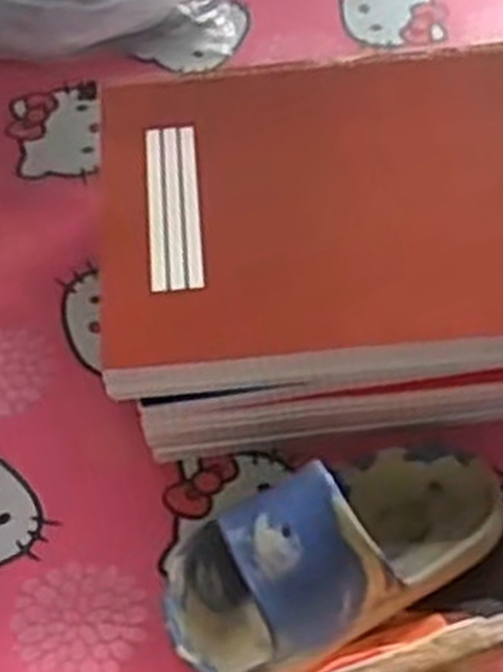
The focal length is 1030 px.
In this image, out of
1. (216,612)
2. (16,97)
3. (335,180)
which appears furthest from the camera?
(16,97)

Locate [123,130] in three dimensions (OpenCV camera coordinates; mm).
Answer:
(-72, -115, 579)

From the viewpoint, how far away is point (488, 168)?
559 mm

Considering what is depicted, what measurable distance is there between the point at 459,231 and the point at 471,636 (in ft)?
0.75

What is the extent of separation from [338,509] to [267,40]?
397mm

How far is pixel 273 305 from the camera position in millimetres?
521

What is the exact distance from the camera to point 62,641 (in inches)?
19.76

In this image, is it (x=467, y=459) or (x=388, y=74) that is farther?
(x=388, y=74)

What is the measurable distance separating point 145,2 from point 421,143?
0.769ft

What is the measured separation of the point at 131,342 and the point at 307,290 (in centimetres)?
9.3

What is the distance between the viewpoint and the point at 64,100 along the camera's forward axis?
27.90 inches

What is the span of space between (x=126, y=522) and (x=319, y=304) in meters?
0.15

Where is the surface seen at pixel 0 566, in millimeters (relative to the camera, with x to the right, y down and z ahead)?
(-130, 119, 524)

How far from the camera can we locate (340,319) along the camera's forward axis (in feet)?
1.69

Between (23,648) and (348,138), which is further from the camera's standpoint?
(348,138)

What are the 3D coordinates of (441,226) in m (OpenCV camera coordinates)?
(0.099, -0.057, 0.543)

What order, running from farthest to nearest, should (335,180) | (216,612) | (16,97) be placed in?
(16,97) → (335,180) → (216,612)

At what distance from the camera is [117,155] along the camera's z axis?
0.57 m

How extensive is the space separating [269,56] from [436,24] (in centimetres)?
12.0

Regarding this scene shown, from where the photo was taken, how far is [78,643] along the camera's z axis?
1.644 feet

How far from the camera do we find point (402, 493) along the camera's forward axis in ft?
1.73

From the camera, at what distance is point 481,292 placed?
51.9cm
